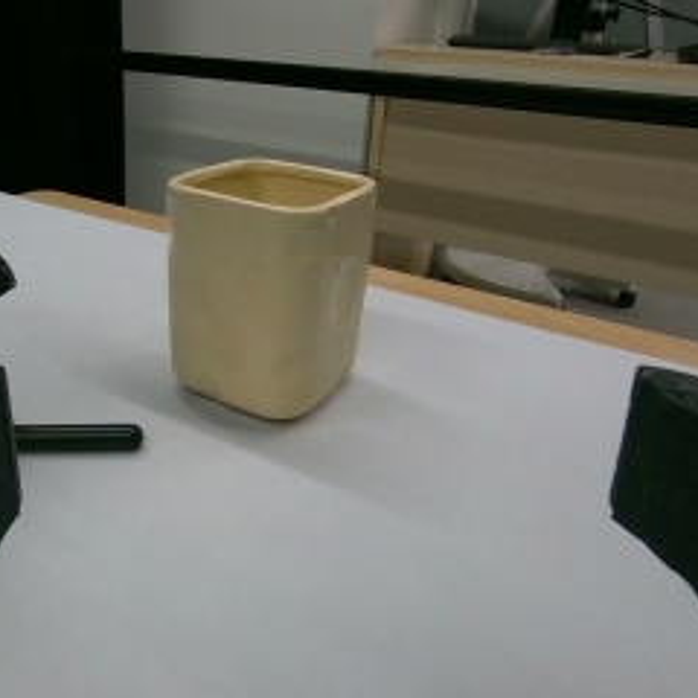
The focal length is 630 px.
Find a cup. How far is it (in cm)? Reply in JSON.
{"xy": [269, 216], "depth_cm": 25.7}
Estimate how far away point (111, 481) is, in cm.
26.8
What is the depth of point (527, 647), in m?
0.20
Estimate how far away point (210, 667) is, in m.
0.19
